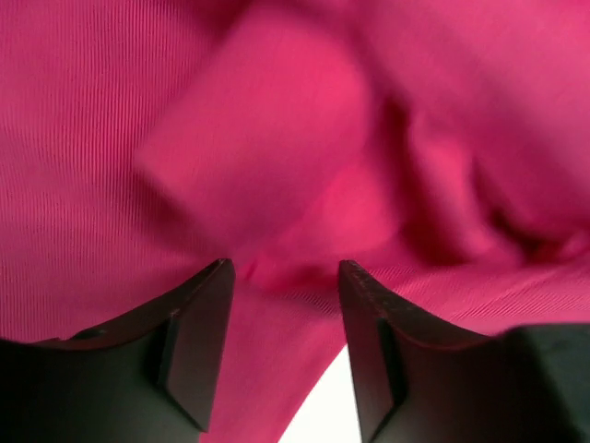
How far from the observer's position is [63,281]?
0.154 metres

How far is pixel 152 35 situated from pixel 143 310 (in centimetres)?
11.5

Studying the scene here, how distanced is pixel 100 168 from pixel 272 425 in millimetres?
149

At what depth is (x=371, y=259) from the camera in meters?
0.174

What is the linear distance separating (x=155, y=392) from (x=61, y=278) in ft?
0.358

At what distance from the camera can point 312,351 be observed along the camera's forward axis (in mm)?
182

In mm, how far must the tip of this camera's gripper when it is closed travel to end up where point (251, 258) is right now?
21

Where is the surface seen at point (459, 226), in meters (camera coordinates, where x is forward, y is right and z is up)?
(0.160, 0.072, 0.000)

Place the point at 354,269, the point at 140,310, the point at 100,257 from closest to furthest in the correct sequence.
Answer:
the point at 140,310 < the point at 354,269 < the point at 100,257

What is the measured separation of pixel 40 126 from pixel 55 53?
1.17 inches

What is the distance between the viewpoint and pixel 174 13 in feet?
0.480

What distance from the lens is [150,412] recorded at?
0.071m

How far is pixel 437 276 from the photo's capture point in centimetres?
16.8

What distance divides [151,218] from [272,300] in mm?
67

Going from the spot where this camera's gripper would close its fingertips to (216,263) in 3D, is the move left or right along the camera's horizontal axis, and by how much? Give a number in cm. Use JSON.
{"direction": "left", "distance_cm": 2.5}

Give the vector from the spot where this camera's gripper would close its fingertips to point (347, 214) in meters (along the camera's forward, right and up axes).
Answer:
(0.014, 0.028, 0.022)

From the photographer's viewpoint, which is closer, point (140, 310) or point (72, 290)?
point (140, 310)

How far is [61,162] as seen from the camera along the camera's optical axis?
0.146 m

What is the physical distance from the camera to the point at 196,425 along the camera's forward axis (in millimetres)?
101

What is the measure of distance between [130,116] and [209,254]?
0.216 feet

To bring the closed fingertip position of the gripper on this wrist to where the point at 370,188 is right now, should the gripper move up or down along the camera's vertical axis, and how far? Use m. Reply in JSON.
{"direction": "up", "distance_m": 0.033}

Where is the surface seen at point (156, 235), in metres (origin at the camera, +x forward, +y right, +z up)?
(0.159, -0.062, -0.004)

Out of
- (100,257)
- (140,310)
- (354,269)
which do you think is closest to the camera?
(140,310)

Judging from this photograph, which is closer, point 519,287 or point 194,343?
point 194,343

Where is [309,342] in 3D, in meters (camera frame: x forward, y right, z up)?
(0.181, 0.006, -0.058)

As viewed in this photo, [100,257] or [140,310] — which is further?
[100,257]

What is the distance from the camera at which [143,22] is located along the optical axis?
5.67 inches
